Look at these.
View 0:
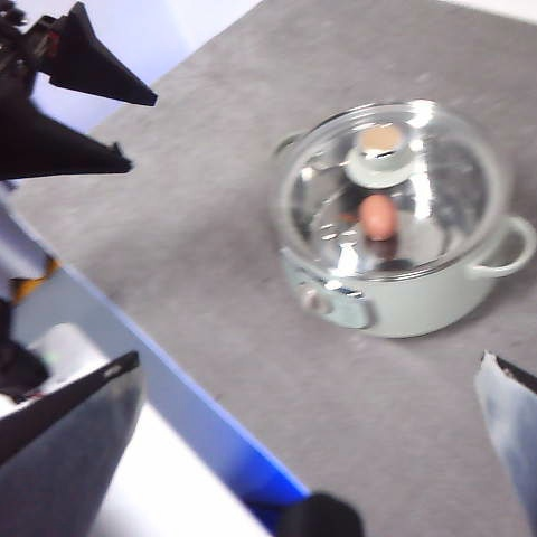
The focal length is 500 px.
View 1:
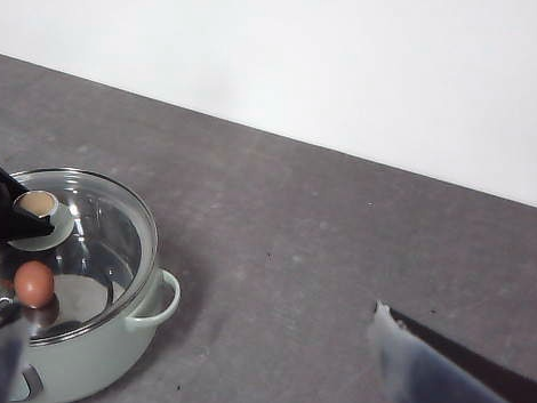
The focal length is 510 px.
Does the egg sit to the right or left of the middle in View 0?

Right

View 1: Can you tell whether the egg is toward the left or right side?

Left

